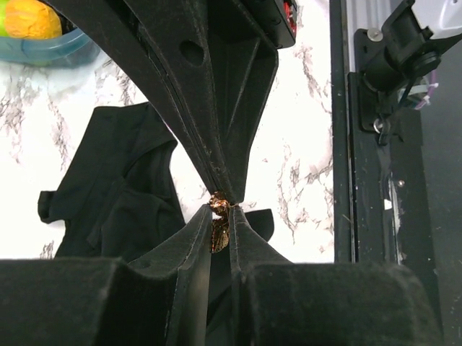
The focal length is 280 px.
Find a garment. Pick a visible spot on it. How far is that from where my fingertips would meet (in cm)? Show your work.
Where the fingertips would meet: at (220, 212), depth ~ 14.9 cm
Garment: at (114, 198), depth ~ 31.2 cm
Ahead = object depth - fingertip depth = 31.2 - 14.9 = 16.3 cm
Right of the fingertips ~ -12.5 cm
Down from the fingertips ~ 0.6 cm
Straight-line distance = sqrt(ahead**2 + right**2 + down**2) = sqrt(16.3**2 + (-12.5)**2 + 0.6**2) = 20.5 cm
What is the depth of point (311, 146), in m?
0.44
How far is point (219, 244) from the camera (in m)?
0.14
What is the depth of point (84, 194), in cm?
35.7
